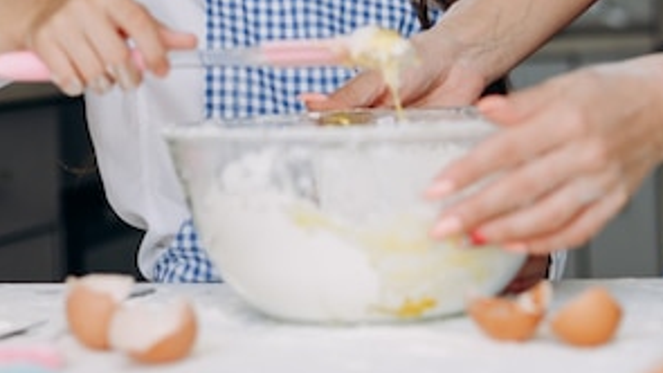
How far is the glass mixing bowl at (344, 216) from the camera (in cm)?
90.5
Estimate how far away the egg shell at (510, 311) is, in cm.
86.6
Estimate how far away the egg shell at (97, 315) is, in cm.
87.4
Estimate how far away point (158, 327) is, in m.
0.834
